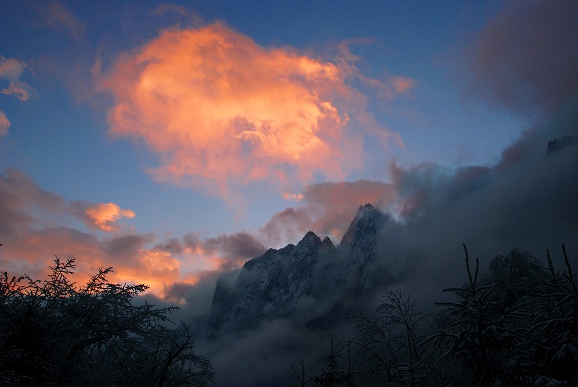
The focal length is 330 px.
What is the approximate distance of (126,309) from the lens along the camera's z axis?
17000 mm

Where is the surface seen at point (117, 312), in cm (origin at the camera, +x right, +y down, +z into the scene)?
(-887, 615, 1681)

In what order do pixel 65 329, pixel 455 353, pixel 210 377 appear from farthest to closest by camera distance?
pixel 210 377, pixel 65 329, pixel 455 353

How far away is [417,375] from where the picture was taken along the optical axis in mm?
12062

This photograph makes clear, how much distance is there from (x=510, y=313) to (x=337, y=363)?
40.3 ft

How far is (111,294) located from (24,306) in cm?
364

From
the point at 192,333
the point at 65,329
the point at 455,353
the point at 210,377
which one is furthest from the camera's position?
the point at 210,377

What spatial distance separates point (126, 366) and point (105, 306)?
364 cm

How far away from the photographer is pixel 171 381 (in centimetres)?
2286

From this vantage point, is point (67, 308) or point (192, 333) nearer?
point (67, 308)

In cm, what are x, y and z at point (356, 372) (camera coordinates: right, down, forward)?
(318, 849, 1545)

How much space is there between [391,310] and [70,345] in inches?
718

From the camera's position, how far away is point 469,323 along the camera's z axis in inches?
323

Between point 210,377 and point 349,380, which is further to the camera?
point 210,377

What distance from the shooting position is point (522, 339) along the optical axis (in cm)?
796

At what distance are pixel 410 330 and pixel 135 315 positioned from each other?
1378 centimetres

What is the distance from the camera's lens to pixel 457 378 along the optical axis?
22.2m

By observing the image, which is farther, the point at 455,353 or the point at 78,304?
the point at 78,304

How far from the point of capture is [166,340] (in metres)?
18.0

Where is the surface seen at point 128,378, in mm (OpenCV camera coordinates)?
(-11584, 13395, 23547)

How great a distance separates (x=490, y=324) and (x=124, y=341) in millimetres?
16683

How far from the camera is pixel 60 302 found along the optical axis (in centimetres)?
1645

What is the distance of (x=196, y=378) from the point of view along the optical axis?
79.4ft
